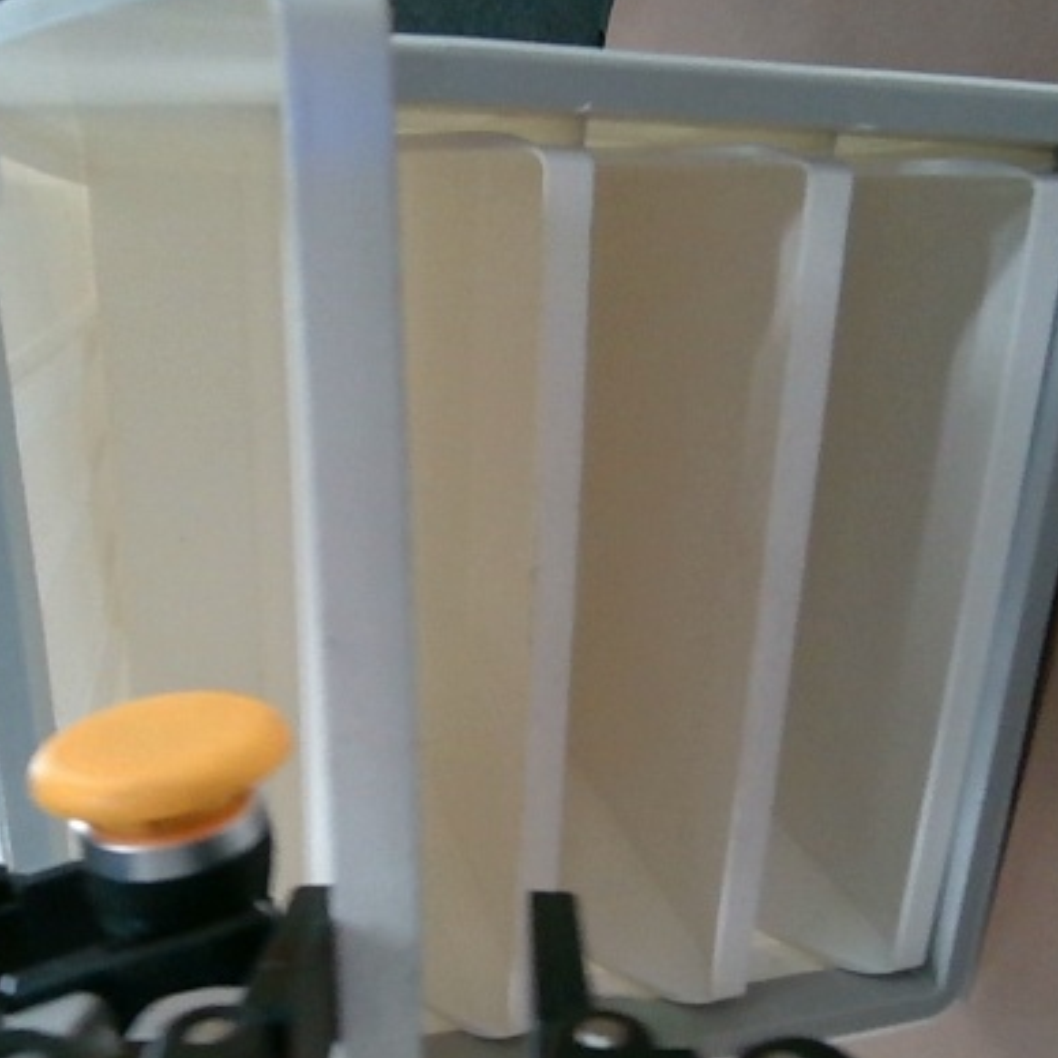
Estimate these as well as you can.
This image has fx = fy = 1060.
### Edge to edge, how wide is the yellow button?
Looks like 4.4 centimeters.

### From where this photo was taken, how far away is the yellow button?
Roughly 18.4 centimeters.

